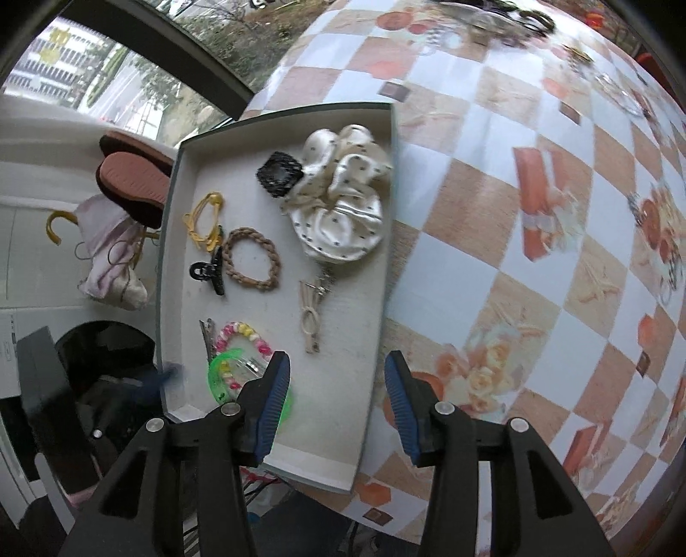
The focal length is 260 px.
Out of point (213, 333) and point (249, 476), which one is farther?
point (249, 476)

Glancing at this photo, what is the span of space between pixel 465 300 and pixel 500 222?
0.065m

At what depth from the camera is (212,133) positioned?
0.639 ft

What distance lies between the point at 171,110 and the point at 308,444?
273.5 centimetres

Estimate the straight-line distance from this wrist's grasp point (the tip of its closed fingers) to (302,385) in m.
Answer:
0.089

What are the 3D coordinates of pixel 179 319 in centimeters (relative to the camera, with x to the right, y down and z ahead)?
(-16.7, 2.9, 24.6)

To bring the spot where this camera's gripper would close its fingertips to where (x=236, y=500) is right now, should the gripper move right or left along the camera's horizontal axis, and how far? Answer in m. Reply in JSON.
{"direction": "left", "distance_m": 0.025}

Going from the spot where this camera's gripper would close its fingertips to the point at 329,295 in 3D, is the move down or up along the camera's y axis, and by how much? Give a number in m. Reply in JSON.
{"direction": "up", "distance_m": 0.034}

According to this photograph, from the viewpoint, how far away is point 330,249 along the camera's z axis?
171 mm

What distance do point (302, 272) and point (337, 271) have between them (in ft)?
0.089

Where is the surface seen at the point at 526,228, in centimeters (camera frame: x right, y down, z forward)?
(14.2, -4.7, 15.4)

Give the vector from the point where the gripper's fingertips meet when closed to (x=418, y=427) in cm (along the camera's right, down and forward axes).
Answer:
(2.5, 0.6, -5.8)

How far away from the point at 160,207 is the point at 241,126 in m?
0.352

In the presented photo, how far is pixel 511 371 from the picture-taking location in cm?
15.8

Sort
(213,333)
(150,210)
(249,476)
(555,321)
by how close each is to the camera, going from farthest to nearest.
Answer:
(249,476)
(150,210)
(213,333)
(555,321)

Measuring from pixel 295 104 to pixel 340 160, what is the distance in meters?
0.114

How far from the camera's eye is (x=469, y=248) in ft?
0.555

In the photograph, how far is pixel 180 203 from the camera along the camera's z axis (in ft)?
0.741

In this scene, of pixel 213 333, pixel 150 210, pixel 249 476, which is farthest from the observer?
pixel 249 476

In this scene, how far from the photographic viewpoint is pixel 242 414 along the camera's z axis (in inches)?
2.98

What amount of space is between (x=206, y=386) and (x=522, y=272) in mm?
304

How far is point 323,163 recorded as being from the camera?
0.156m

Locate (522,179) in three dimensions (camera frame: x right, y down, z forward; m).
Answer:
(0.145, -0.088, 0.153)

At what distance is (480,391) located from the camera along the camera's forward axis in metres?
0.166

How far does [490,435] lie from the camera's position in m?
0.067

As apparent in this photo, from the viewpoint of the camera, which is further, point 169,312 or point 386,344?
point 169,312

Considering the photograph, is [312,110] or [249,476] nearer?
[312,110]
